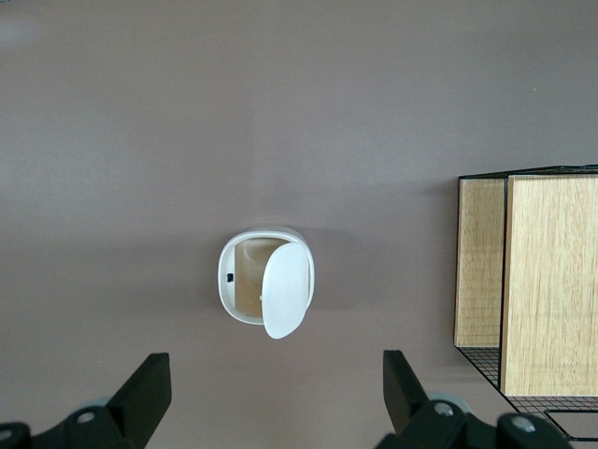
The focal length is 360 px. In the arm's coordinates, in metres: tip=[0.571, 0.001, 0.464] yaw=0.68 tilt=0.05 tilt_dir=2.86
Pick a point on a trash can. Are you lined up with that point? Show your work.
Trash can: at (265, 288)
Going straight down, the gripper lands at: (307, 232)
Gap right in the image ≈ -0.045 m
Gap up in the image ≈ -0.043 m
Image right, in the arm's axes = (cos(yaw), sin(yaw)) = (cos(0.68), sin(0.68)) = (0.778, 0.629)
Image up, in the arm's axes = (-sin(yaw), cos(yaw)) = (-0.629, 0.778)
Move = gap right · image right + gap up · image up = -0.045 · (0.778, 0.629) + (-0.043) · (-0.629, 0.778) = (-0.008, -0.062) m
Target = tip + move = (0.571, 0.001) + (-0.008, -0.062) = (0.563, -0.061) m
Distance to move = √((-0.008)² + (-0.062)²) = 0.063 m
Lined up (within 0.02 m)? 0.063 ≥ 0.02, so no
